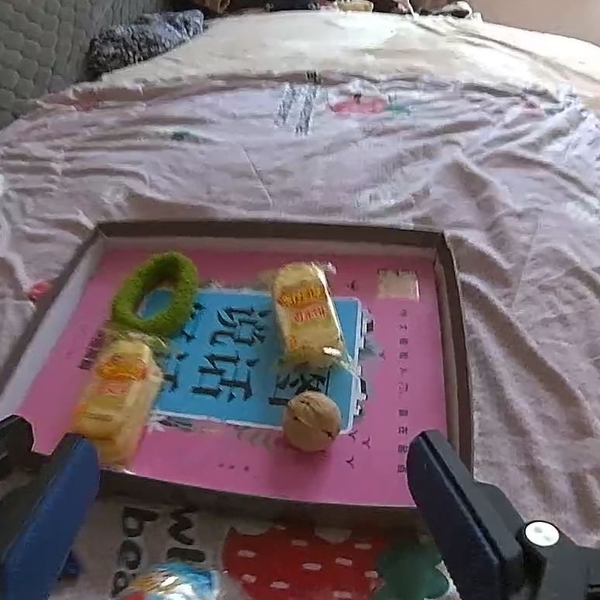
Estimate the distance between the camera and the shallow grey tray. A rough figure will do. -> 284 mm
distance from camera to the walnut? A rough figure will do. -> 254 mm
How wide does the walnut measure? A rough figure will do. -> 33 mm
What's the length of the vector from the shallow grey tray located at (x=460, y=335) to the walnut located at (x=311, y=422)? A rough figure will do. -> 114 mm
